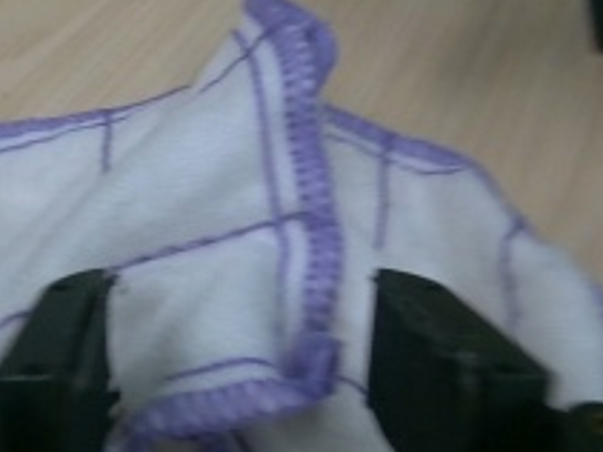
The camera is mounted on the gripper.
camera depth of the spot at column 7, row 264: 0.15 metres
estimated depth of the spot at column 190, row 70: 0.20 metres
estimated depth of the spot at column 530, row 281: 0.17 metres
measured distance the spot at column 190, row 70 to the spot at column 7, row 264: 0.09 metres
measured depth of the spot at column 550, row 1: 0.25 metres
depth to the spot at column 461, row 47: 0.23 metres
lens-to-spot at column 284, row 184 distance: 0.10 metres
